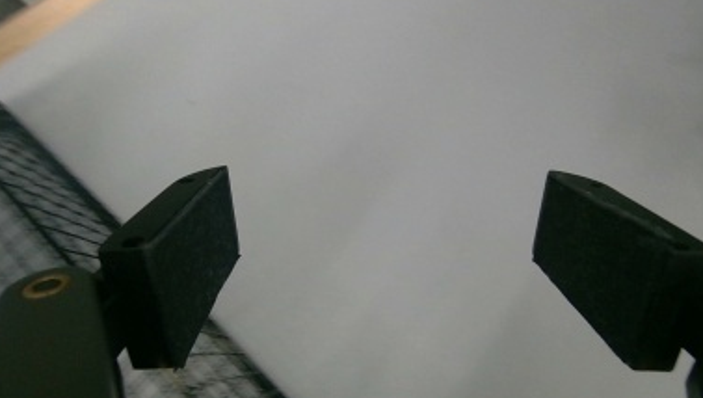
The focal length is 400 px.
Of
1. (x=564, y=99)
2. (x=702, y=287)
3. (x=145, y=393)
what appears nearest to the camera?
(x=702, y=287)

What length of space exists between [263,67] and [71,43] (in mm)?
147

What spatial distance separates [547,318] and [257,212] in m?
0.177

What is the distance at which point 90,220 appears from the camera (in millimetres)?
245

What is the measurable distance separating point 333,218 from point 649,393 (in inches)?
7.58

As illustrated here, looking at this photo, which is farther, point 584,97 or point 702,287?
point 584,97

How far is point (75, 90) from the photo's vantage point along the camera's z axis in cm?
28.5

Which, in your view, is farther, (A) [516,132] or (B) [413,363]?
(A) [516,132]

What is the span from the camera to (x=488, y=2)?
1.027 feet

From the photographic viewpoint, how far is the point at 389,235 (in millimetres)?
241

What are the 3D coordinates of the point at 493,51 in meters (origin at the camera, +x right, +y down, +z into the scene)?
(0.105, -0.109, 0.294)

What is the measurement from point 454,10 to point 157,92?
0.230 meters

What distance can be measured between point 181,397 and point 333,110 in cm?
19.3

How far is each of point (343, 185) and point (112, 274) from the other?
0.189 m

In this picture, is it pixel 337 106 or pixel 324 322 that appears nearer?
pixel 324 322

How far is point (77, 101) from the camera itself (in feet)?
0.922

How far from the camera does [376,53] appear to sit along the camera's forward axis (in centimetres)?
29.8

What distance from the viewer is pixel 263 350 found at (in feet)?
0.703

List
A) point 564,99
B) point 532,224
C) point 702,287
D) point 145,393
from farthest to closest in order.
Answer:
point 564,99 > point 532,224 > point 145,393 > point 702,287

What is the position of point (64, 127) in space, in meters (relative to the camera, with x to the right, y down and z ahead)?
(-0.193, -0.048, 0.272)

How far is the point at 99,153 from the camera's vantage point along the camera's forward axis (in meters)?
0.264

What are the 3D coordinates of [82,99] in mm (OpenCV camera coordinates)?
(-187, -69, 281)

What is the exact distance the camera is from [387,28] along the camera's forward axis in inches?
12.10
